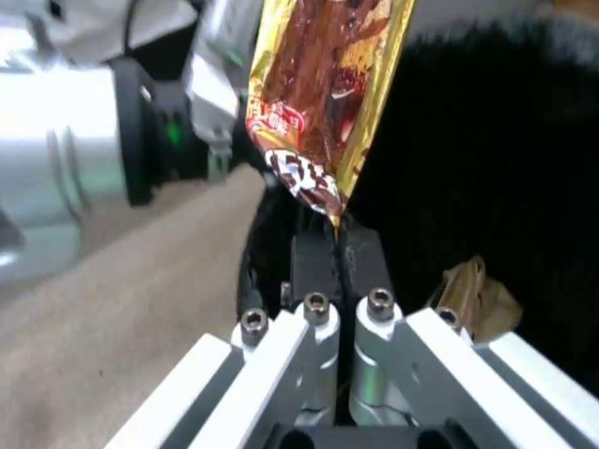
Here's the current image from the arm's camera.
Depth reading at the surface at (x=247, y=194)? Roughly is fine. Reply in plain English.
It's roughly 0.73m from the lens.

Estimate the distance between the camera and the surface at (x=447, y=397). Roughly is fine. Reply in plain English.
I'd estimate 0.07m.

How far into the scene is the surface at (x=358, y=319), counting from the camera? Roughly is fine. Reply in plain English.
0.09m from the camera.

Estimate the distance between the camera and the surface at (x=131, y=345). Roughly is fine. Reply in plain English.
0.58m.

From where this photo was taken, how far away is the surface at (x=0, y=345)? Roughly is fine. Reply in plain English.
It's about 0.62m away.

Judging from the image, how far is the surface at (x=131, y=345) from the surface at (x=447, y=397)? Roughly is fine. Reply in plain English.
Around 0.64m.

